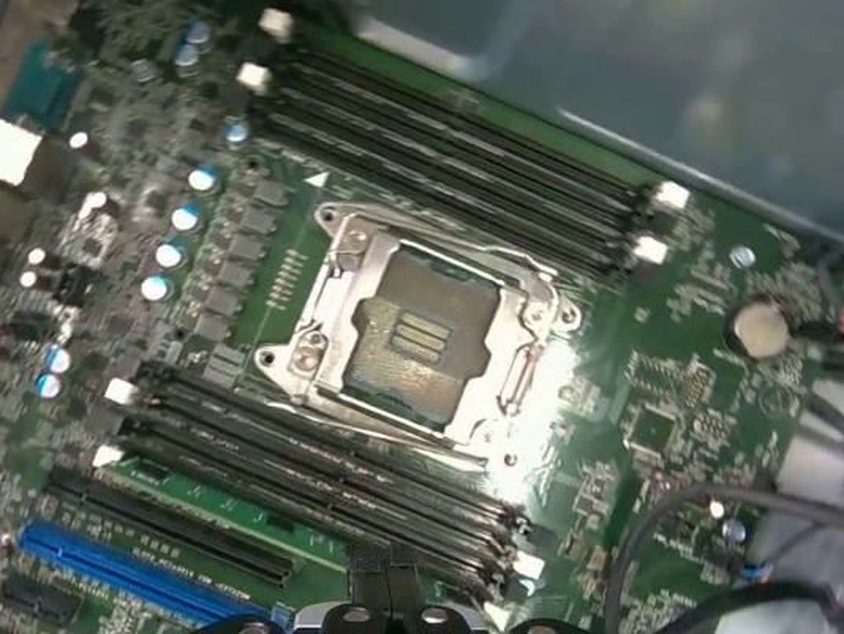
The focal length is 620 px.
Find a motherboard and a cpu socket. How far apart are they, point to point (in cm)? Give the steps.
Motherboard: pixel (329, 305), depth ≈ 21.9 cm
Cpu socket: pixel (424, 329), depth ≈ 22.2 cm
Offset in the image plane ≈ 3.5 cm
Depth offset = 22.2 - 21.9 = 0.3 cm
Distance = √(offset in the image plane² + depth offset²) = √(3.5² + 0.3²) = 3.5 cm
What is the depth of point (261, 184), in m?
0.218
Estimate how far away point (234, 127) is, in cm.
21.6
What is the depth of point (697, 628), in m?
0.225
